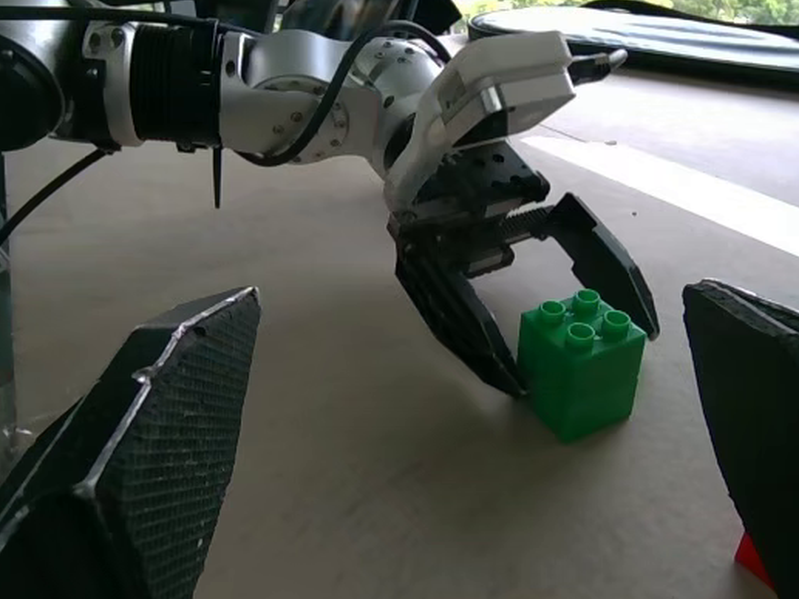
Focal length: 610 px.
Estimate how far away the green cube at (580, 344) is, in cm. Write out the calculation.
Real span ≈ 4.7 cm
Edges: (566, 300), (606, 425)
Span in the image = √((606 - 566)² + (425 - 300)²) = 131 px
Depth = focal length × real span / span in the image = 610 × 4.7 / 131 = 21.9 cm
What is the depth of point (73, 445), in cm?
6.1
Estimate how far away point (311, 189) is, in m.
0.413
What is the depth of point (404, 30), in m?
0.315
